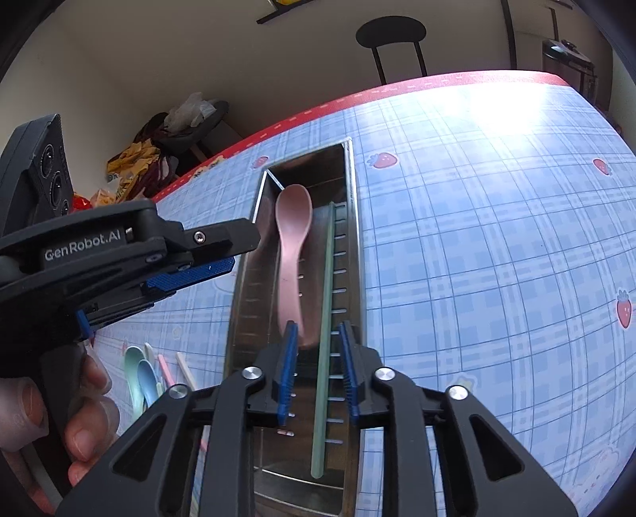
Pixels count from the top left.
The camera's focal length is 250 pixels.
foreground pick, the surface at (443, 82) vs the surface at (170, 213) = surface at (443, 82)
the surface at (282, 239) distance to camera (centimetres) = 21.1
the surface at (221, 111)–the surface at (268, 170) distance (centimetres) = 83.7
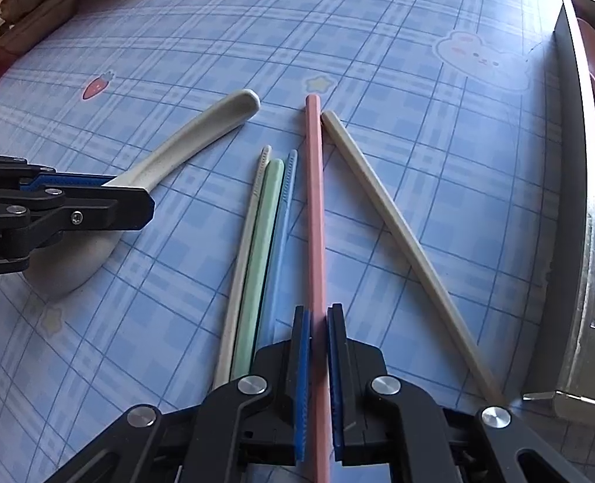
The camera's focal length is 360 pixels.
foreground pick, the surface at (538, 90) vs the surface at (252, 332) = surface at (252, 332)
the surface at (273, 280) distance to camera (centimetres) = 13.9
the surface at (538, 90)–the surface at (486, 179) distance (centimetres) = 8.7
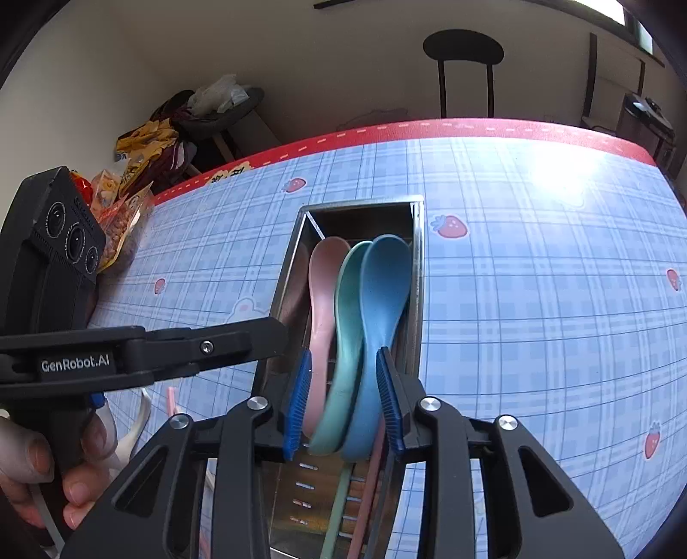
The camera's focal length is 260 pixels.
foreground pick, the surface at (271, 98) vs the surface at (370, 162) = surface at (370, 162)
the surface at (546, 411) distance to camera (centimetres) = 11.8
the surface at (546, 411)–the surface at (144, 164) distance (centimetres) = 96.5
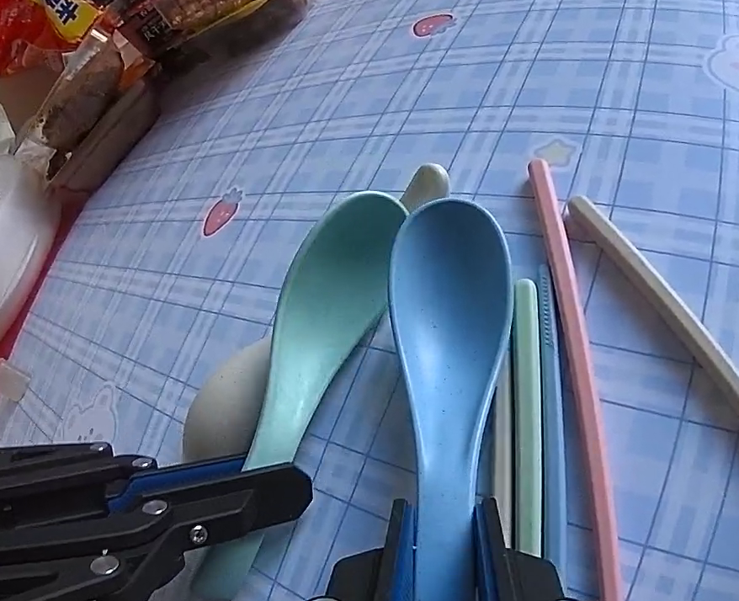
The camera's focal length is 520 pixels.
foreground pick, the surface at (694, 116) vs the surface at (151, 345) = surface at (694, 116)
the surface at (713, 263) distance to camera (centimetres) = 12.9
the surface at (320, 447)–the surface at (38, 248) distance (centimetres) = 38.6
